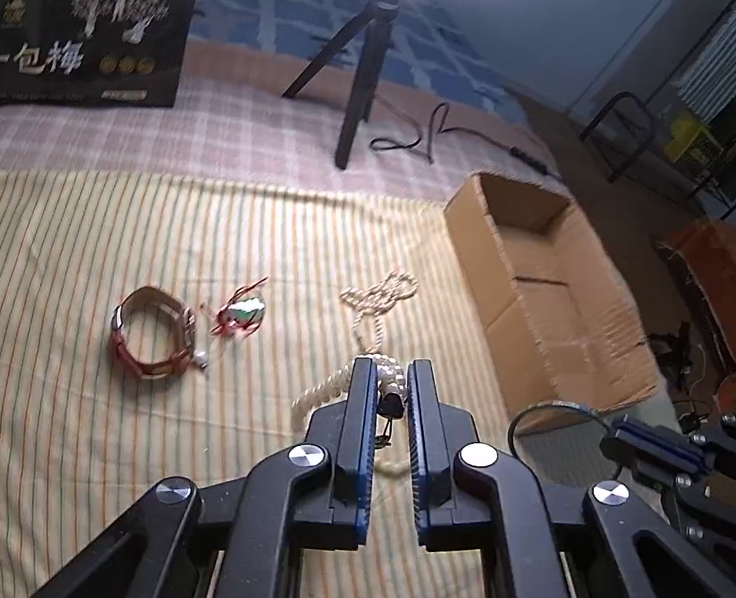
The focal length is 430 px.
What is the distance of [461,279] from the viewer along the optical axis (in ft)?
1.339

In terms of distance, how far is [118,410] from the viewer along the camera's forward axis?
8.84 inches

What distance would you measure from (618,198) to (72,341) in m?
1.974

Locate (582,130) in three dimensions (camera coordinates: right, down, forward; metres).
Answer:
(1.135, -0.878, 1.947)

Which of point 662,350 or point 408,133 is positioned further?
point 662,350

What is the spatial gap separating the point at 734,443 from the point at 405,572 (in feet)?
0.694

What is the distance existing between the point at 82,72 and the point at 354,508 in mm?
430

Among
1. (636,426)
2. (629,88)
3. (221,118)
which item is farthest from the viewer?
(629,88)

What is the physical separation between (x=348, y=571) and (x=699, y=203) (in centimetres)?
346.2

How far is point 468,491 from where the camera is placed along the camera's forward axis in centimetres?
7.4

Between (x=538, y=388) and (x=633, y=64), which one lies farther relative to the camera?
(x=633, y=64)

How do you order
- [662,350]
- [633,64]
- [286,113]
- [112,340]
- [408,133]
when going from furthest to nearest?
[633,64] > [662,350] > [408,133] > [286,113] > [112,340]

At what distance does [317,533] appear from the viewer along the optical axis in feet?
0.223

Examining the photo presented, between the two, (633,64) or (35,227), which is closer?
(35,227)

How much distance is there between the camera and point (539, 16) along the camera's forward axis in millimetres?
1479

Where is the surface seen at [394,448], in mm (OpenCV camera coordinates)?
(18, 106, 290)

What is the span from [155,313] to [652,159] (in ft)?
8.896

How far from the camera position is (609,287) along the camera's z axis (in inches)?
16.77

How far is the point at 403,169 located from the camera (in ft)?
1.557

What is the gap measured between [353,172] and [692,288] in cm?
165.6

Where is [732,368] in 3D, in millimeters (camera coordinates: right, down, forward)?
(1421, 313, 1225)

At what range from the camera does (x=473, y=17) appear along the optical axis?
4.861ft

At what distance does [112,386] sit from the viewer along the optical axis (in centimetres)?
23.0
